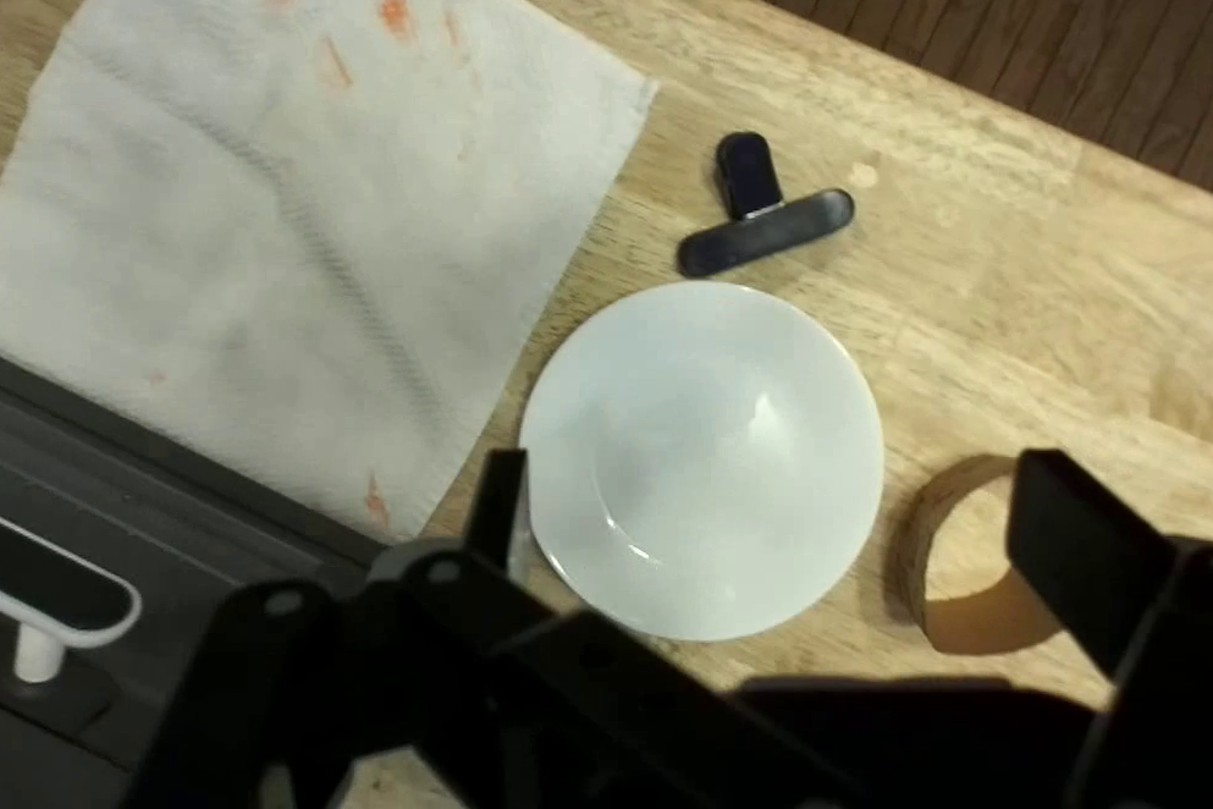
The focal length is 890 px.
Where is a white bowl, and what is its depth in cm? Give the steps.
Pixel: (699, 422)
Edge pixels: (682, 284), (726, 638)
Apparent size = sqrt((726 - 682)**2 + (638 - 284)**2) = 357 px
Actual size ~ 17.0 cm
Distance from the camera = focal length * actual size / apparent size = 890 * 17.0 / 357 = 42.4 cm
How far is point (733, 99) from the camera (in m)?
0.43
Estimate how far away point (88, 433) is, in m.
0.40
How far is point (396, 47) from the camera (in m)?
0.44
